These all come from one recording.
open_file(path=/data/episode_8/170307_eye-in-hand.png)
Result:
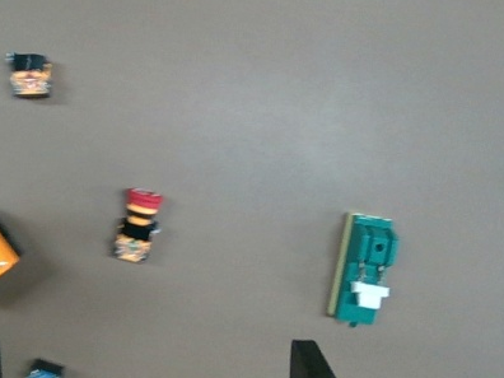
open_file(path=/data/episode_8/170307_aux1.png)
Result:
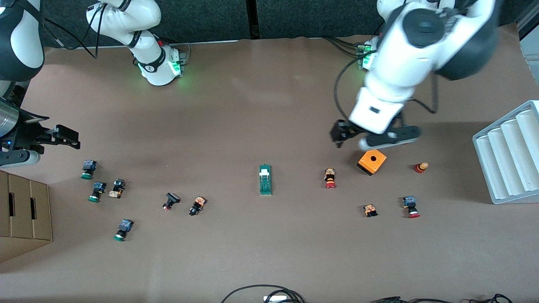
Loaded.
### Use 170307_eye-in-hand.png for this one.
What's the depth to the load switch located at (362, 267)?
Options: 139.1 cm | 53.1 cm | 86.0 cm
53.1 cm

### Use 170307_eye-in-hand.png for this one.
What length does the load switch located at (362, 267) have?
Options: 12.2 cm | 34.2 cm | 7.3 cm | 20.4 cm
12.2 cm

